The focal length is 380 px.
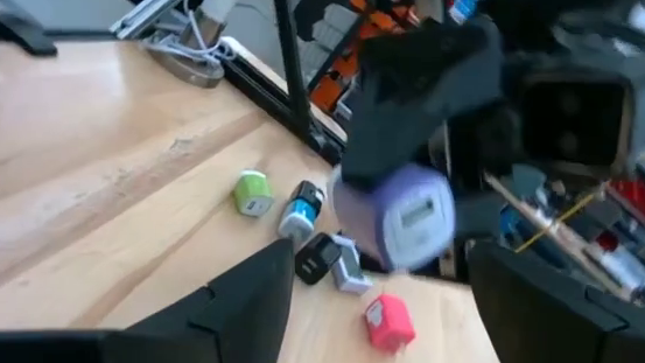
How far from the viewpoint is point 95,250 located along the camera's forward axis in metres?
0.25

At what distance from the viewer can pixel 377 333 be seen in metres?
0.34

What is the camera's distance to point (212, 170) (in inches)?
15.28

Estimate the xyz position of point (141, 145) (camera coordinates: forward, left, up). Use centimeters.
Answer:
(35.0, 16.3, 3.2)

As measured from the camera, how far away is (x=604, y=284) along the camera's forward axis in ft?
6.74

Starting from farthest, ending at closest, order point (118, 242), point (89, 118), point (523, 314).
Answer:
point (89, 118), point (118, 242), point (523, 314)

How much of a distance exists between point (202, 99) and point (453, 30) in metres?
0.40

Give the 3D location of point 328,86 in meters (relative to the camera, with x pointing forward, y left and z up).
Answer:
(2.583, -0.043, 0.641)

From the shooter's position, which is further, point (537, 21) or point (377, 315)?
point (377, 315)

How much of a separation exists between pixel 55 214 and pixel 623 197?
197.98 inches

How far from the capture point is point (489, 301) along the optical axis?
9.0 cm

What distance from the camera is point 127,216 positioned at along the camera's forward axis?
0.28m

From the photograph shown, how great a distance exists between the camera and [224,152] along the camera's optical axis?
427 millimetres

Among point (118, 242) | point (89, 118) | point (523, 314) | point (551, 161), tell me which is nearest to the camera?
point (523, 314)

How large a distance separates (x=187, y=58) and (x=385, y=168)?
0.45 metres

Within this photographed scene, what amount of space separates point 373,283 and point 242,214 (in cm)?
16.6

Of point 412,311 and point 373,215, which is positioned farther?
point 412,311

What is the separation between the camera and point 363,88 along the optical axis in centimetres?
15.8

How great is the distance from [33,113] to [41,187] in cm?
7.8

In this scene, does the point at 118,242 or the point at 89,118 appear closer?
the point at 118,242

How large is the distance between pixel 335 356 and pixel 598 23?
0.29 m

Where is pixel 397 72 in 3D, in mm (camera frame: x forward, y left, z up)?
(157, -31, 45)

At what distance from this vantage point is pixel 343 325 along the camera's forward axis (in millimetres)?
338
